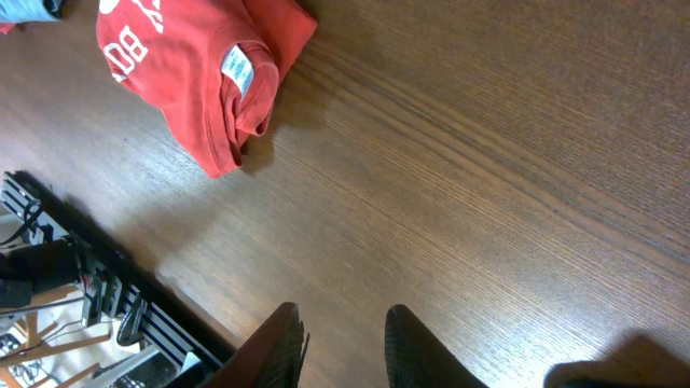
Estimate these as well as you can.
What distance is pixel <471, 289> from the camera at? Report lengths in mm. Just the number. -> 293
What distance is pixel <133, 205> from the camera at? Report lengths in mm. Just the number. -> 456
What distance is pixel <73, 110> from the camera at? Report lengths in mm. Just the number. -> 478
What distance is pixel <283, 182> from the camera at? Report lengths in mm. Just the number. -> 354
